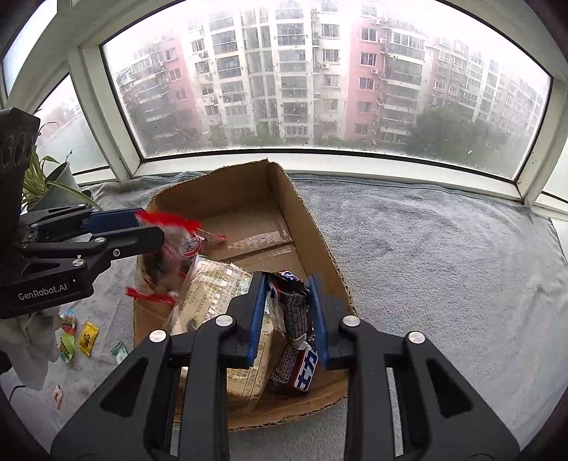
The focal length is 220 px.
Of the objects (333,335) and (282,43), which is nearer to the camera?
(333,335)

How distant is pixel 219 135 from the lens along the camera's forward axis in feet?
1.119

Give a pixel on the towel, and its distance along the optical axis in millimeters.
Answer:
(444, 266), 213 millimeters

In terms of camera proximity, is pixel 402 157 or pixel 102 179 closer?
pixel 402 157

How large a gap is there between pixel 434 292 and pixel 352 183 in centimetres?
19.5

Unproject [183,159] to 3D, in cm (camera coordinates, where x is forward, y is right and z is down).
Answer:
(37.0, -19.3, -12.2)

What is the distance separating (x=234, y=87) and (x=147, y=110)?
179 millimetres

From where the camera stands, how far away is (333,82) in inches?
9.90

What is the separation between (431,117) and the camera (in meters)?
0.255

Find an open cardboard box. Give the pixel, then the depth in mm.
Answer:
(309, 213), 199 mm

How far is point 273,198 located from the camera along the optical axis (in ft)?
0.962

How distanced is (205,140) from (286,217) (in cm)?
21.8

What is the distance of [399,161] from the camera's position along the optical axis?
0.321 meters

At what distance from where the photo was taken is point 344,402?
0.139 metres

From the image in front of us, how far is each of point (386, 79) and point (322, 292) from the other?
29.5 centimetres

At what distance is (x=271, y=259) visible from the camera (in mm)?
241

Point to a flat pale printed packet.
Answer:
[217, 294]

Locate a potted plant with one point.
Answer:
(50, 181)

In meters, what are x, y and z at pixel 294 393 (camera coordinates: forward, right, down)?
(0.135, 0.008, 0.134)

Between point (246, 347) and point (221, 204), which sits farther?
point (221, 204)

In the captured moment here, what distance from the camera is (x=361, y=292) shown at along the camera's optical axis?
0.687 feet
